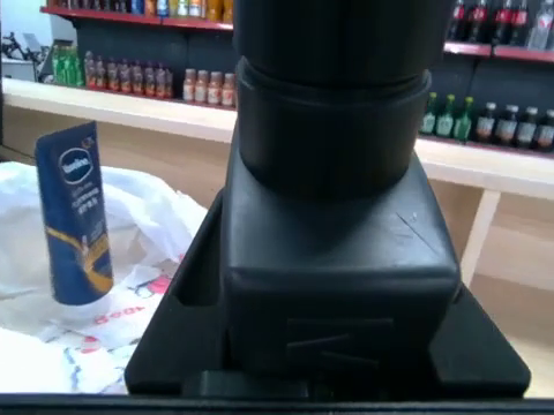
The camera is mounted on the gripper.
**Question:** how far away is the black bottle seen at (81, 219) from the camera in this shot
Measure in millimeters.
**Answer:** 351

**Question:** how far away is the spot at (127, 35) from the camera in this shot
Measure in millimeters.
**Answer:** 2108

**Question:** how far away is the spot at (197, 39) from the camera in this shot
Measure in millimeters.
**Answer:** 2060

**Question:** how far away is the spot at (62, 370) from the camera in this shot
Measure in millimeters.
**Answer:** 301

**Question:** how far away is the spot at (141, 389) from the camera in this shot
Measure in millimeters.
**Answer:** 66

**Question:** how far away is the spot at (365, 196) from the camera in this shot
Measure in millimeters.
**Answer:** 68

